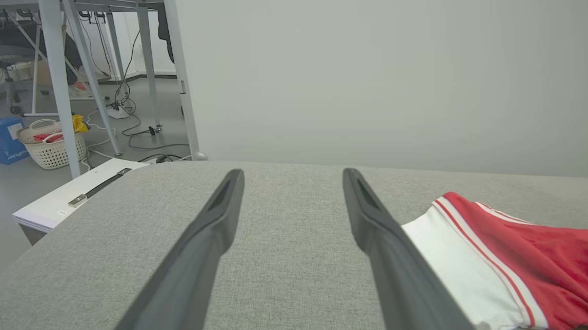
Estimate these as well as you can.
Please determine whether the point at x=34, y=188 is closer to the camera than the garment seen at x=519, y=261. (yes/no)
no
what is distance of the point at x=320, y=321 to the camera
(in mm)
about 215 mm
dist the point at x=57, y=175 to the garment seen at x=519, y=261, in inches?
about 59.0 in
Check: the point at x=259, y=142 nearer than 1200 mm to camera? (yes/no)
yes
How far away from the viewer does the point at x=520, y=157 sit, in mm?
about 649 mm
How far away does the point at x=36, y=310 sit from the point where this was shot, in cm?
about 21.0 cm
